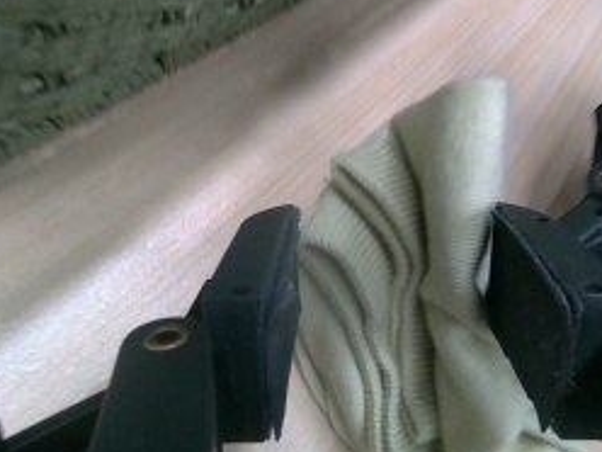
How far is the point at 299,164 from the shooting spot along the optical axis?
0.145 m

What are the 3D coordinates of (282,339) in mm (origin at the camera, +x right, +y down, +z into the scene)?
(-3, 17, 80)

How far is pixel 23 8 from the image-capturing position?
0.082 m

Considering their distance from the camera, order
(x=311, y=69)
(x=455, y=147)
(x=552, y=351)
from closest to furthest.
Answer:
(x=552, y=351), (x=455, y=147), (x=311, y=69)

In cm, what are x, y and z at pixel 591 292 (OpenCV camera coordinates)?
(3.8, 0.9, 6.6)

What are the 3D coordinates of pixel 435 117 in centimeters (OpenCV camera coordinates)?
(2.5, -2.0, 9.7)

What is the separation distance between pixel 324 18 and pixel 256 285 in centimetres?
12.8

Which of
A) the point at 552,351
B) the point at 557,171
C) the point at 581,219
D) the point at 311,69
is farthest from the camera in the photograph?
the point at 557,171

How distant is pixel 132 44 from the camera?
0.112m

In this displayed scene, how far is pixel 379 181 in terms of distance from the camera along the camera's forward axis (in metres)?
0.107

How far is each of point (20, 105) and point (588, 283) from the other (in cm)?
10.0

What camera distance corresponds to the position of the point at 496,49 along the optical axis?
21.3 centimetres

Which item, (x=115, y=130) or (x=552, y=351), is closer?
(x=552, y=351)

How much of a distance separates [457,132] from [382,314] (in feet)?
0.122

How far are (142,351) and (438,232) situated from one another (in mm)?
56

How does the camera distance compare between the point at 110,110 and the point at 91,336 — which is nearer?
the point at 91,336

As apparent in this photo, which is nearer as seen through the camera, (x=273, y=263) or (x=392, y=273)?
(x=273, y=263)

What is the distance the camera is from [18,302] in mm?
103

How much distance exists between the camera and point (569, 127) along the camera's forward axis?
21.4cm

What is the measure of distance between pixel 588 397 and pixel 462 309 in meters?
0.028

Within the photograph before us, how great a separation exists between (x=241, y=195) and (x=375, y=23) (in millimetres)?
92

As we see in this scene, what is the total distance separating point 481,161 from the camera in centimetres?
9.3

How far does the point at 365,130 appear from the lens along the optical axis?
6.32 inches
